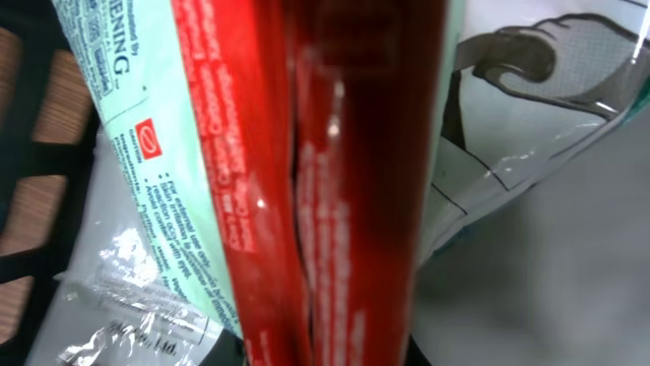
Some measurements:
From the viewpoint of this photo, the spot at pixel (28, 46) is 6.0 in away.
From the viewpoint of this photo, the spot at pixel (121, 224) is 6.3 in away.
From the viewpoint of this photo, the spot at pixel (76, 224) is 6.5 in away.
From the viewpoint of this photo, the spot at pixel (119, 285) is 6.3 in away.
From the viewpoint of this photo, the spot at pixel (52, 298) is 6.8 in away.
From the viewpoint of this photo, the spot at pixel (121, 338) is 6.4 in away.
